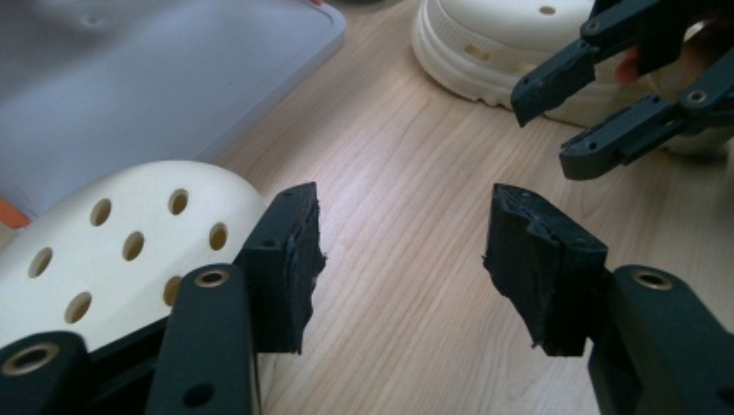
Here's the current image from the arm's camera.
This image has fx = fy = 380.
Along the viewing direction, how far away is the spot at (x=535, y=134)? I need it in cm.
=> 27.2 cm.
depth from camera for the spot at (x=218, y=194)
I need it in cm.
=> 13.2 cm.
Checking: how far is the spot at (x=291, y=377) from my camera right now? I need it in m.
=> 0.167 m.
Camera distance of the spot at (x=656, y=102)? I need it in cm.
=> 14.0 cm.
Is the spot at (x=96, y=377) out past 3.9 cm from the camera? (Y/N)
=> Y.
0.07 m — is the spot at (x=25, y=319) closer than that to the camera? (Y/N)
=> N.
